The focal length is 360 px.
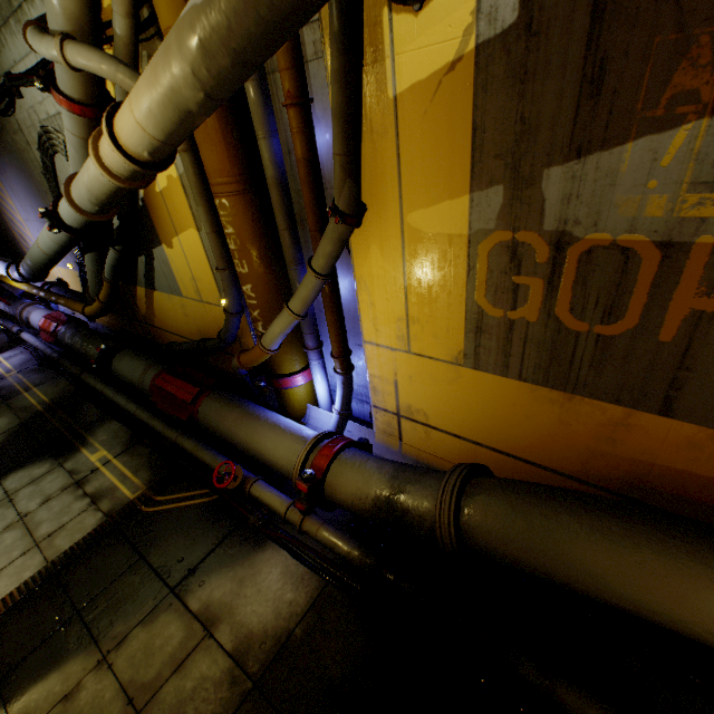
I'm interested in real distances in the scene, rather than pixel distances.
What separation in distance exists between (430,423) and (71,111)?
6.06 meters

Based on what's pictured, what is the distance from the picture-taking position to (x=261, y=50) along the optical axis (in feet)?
7.45

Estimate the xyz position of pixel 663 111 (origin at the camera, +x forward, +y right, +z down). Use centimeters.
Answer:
(209, 179, -144)

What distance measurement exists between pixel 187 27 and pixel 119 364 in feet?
23.3

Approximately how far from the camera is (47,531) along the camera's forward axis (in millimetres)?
5074

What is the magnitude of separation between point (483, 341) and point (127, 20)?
16.5 feet

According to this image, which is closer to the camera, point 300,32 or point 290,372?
point 300,32

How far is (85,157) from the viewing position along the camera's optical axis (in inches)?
203

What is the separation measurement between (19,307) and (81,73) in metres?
11.3

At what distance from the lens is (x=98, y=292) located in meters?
7.72

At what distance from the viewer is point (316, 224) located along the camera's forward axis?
4.14 m

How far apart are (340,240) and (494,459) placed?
3046 mm

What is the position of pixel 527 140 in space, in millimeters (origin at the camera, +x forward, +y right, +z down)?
(2539, 1210, -1543)

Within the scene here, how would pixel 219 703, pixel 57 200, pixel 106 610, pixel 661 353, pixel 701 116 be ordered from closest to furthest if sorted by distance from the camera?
1. pixel 701 116
2. pixel 661 353
3. pixel 219 703
4. pixel 106 610
5. pixel 57 200

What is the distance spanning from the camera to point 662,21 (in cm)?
194

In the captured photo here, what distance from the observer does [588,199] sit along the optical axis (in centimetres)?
250

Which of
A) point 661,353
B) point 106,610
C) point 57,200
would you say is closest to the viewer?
point 661,353

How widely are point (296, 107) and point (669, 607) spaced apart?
16.4 feet

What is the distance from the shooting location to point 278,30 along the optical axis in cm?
213

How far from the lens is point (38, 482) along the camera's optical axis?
5926mm

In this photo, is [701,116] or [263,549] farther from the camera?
[263,549]

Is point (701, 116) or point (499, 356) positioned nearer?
point (701, 116)

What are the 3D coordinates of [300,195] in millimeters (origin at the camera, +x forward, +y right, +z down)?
(4574, -722, -2066)
